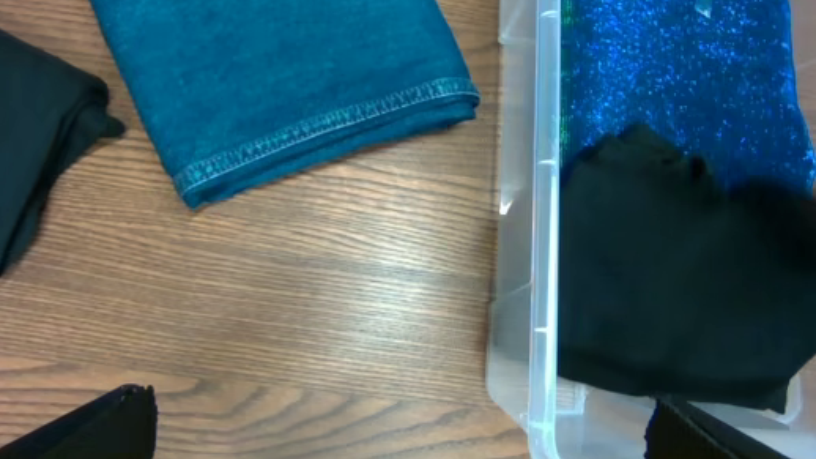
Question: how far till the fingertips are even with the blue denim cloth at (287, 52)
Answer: 271 mm

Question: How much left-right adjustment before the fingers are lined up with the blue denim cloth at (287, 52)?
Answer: left: 71 mm

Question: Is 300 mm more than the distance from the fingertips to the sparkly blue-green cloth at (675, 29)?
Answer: no

